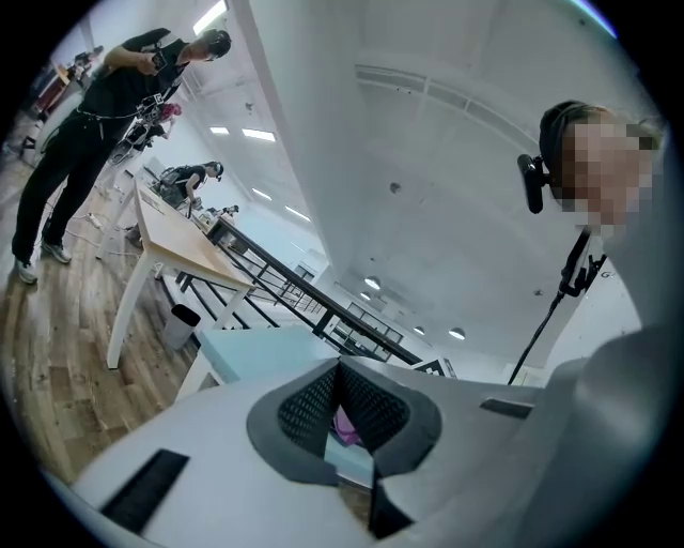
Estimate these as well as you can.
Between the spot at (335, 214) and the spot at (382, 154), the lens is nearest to the spot at (382, 154).
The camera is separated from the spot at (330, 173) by 2.6 meters.
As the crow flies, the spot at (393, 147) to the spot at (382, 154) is 0.3 meters.
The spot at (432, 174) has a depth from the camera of 2.3 meters.
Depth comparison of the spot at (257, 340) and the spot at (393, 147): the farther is the spot at (393, 147).
